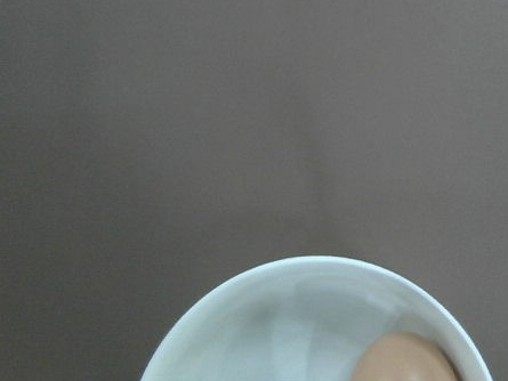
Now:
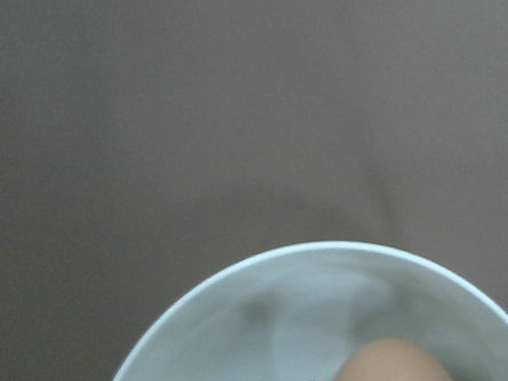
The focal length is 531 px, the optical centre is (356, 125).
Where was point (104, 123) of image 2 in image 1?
[143, 151]
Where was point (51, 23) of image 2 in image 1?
[104, 67]
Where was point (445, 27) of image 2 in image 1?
[424, 84]
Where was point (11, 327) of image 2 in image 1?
[62, 314]
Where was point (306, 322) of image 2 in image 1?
[300, 319]
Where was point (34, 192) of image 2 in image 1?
[85, 204]
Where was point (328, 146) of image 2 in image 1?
[324, 177]
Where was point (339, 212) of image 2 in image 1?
[331, 232]
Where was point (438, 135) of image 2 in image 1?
[414, 172]
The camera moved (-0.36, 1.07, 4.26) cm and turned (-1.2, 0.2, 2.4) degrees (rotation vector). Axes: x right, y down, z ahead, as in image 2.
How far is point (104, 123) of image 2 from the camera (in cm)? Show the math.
In image 1: (143, 151)
Lens distortion: small
Without the rotation = (143, 151) rotated by (1.2, -0.2, -2.4) degrees = (142, 149)
Parallax in x = 142 - 104 = 38 px
Pixels from centre = 142 - 356 = -214 px
Depth = (focal length * move right - pixels from centre * move ahead) / parallax = (531 * (-0.36) - (-214) * 4.26) / 38 = (-191.16 - (-911.64)) / 38 = 720.48 / 38 = 19.0 cm
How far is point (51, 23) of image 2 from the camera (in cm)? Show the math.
In image 1: (104, 67)
Lens distortion: small
Without the rotation = (104, 67) rotated by (1.2, -0.2, -2.4) degrees = (99, 66)
Parallax in x = 99 - 51 = 48 px
Pixels from centre = 99 - 356 = -257 px
Depth = (focal length * move right - pixels from centre * move ahead) / parallax = (531 * (-0.36) - (-257) * 4.26) / 48 = (-191.16 - (-1094.82)) / 48 = 903.66 / 48 = 18.8 cm
